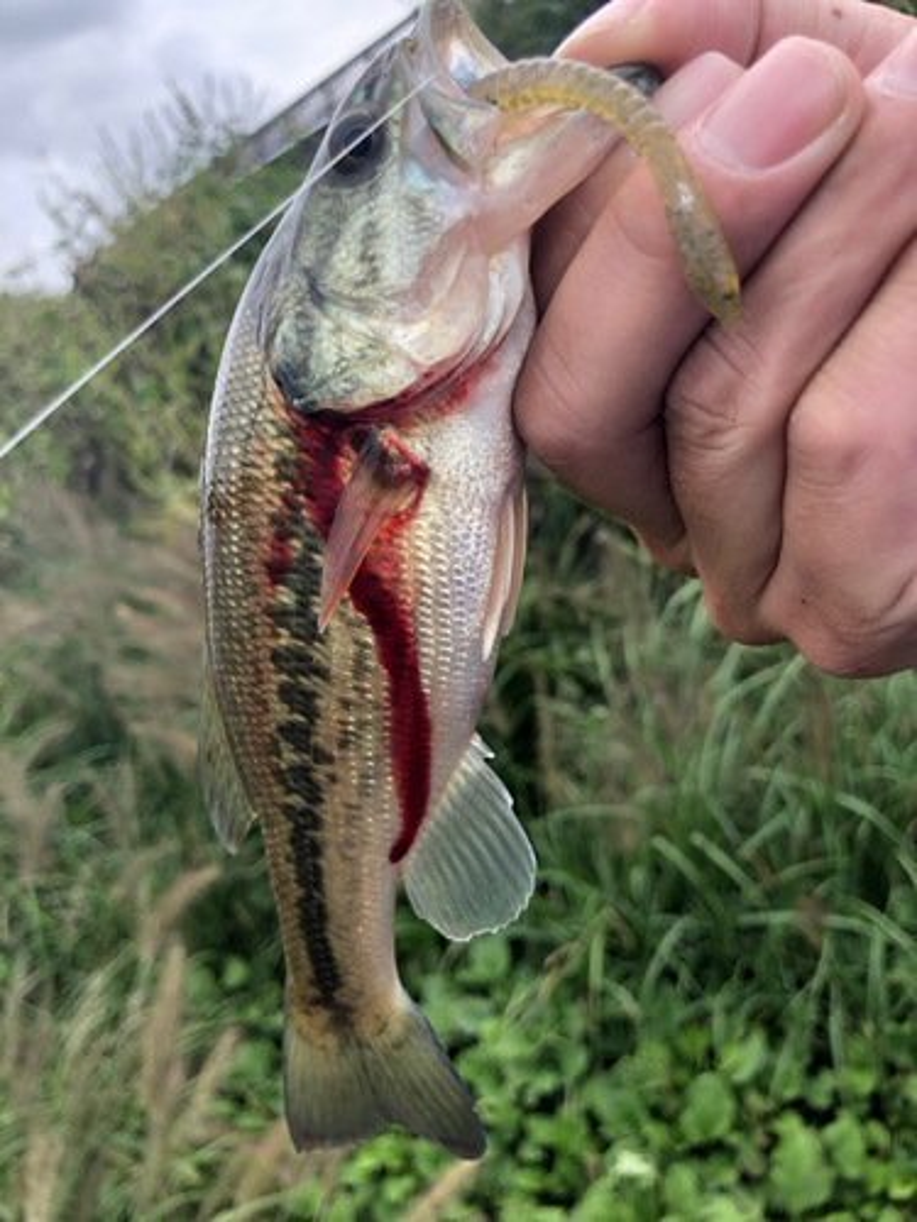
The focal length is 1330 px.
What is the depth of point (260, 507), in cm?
15.6
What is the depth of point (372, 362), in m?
0.150
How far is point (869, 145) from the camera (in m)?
0.139
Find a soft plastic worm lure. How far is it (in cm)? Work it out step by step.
Location: (649, 147)
Edges: (536, 59), (737, 321)
Span in the image = sqrt((737 - 536)^2 + (321 - 59)^2) = 330 px
Physical span ≈ 3.2 cm
Distance from the camera = focal length * physical span / span in the image = 1330 * 3.2 / 330 = 12.9 cm
